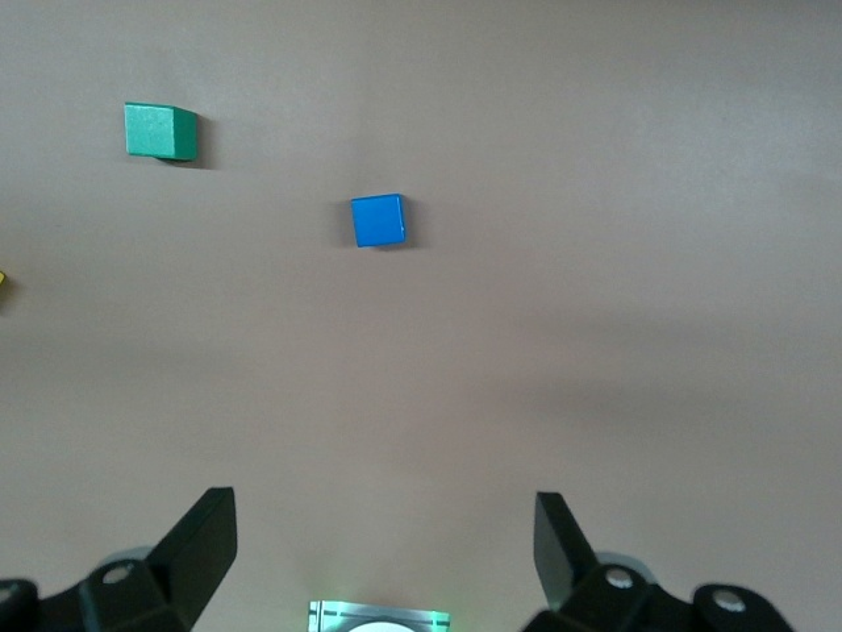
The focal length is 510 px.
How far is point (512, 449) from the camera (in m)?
0.637
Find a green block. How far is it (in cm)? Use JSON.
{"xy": [161, 132], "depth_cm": 49.7}
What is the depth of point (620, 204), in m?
0.562
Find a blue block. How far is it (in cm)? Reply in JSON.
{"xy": [379, 220], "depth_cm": 52.1}
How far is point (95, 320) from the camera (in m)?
0.598
